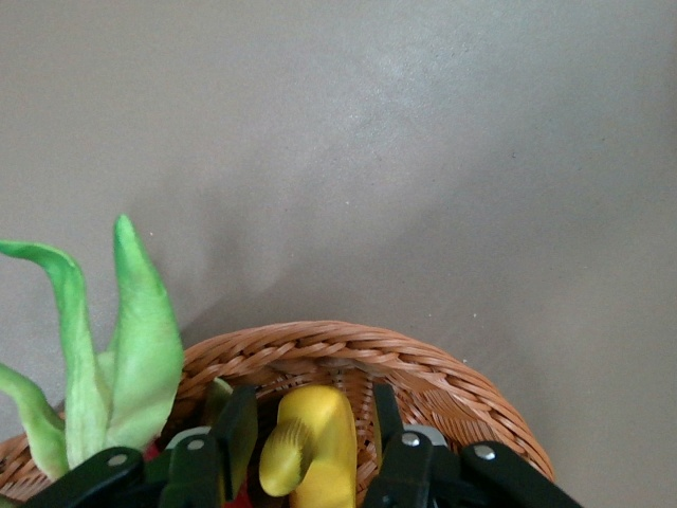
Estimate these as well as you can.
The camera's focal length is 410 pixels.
> The spot at column 367, row 207 is how far from the camera, in inches?
approx. 9.5 in
> How far is the basket at column 349, row 349 located from the spot at column 331, row 183, in inches?
approx. 4.0 in
> Can you measure the spot at column 367, row 207 to the long yellow banana at column 311, row 440, in inches?
approx. 5.3 in
> If I drew a straight line from the spot at column 29, row 40 to the spot at column 197, row 473, how long would it be, in inches?
approx. 9.5 in
